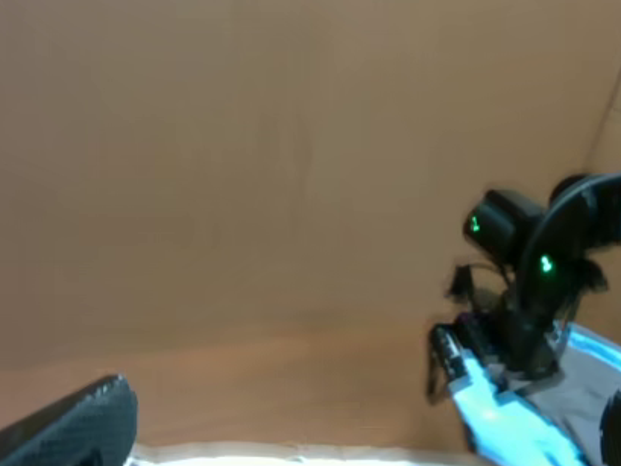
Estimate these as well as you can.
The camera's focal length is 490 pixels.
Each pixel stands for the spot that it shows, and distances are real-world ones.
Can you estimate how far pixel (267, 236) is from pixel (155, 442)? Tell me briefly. Around 30.0 cm.
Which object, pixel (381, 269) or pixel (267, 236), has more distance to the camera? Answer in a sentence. It would be pixel (381, 269).
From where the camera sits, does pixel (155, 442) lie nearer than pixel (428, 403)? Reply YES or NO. YES
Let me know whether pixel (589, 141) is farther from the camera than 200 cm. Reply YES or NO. NO
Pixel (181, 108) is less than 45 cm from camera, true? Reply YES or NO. NO
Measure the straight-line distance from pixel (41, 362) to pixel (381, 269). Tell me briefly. Approximately 50.5 cm.
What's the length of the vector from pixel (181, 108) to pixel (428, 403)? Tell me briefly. Straight line: 50.2 cm.
